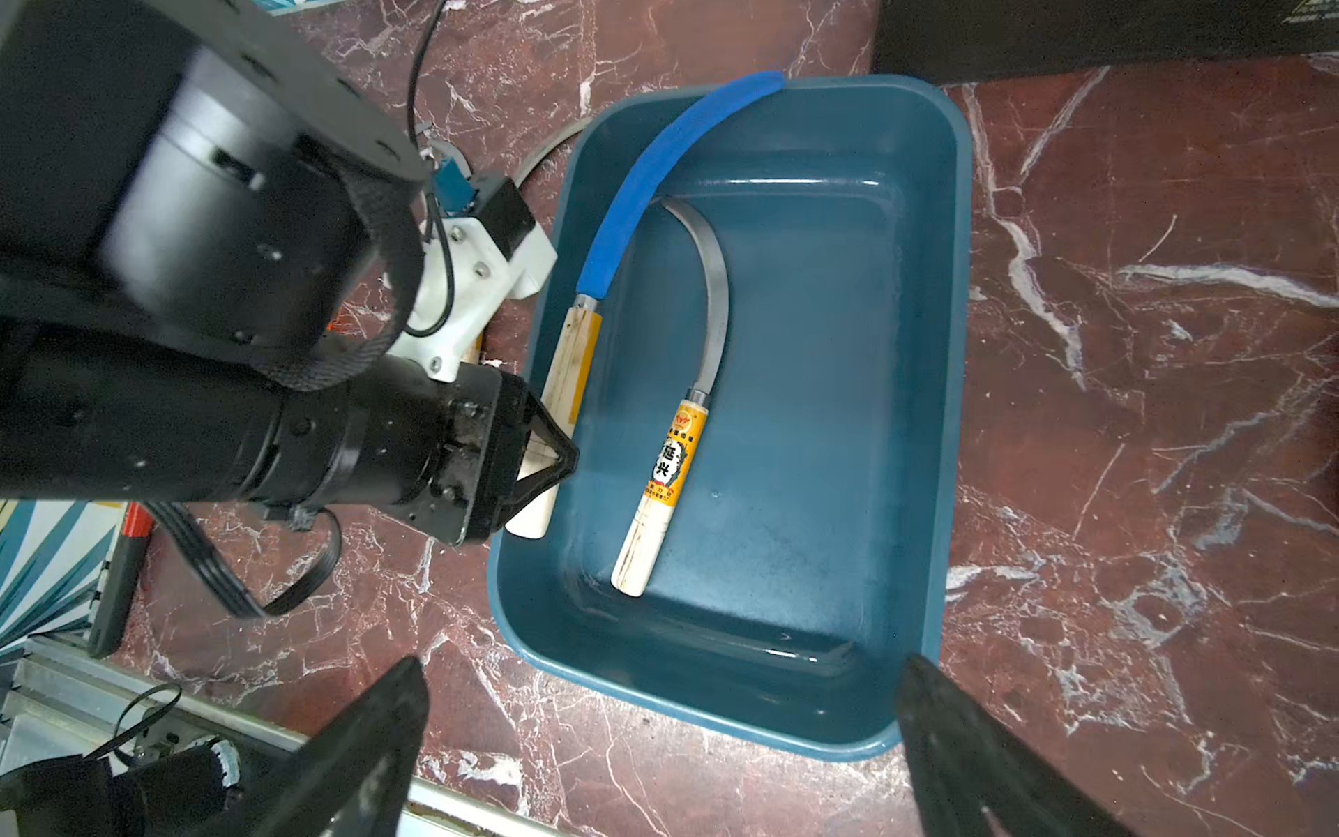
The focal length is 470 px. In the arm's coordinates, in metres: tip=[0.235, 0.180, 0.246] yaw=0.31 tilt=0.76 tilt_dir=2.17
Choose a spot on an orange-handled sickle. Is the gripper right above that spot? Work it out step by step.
Orange-handled sickle: at (639, 553)
Spot straight below the gripper: (751, 586)
Gap right in the image ≈ -0.072 m
Gap up in the image ≈ 0.019 m
Image right, in the arm's axes = (cos(yaw), sin(yaw)) = (cos(0.31), sin(0.31)) = (0.952, 0.305)
Image up, in the arm's axes = (-sin(yaw), cos(yaw)) = (-0.305, 0.952)
Move = gap right × image right + gap up × image up = -0.072 × (0.952, 0.305) + 0.019 × (-0.305, 0.952) = (-0.074, -0.004) m
Goal = tip + move = (0.235, 0.180) + (-0.074, -0.004) = (0.161, 0.176) m
Distance to move = √((-0.074)² + (-0.004)²) = 0.074 m
Lined up (within 0.02 m)? 0.074 ≥ 0.02, so no
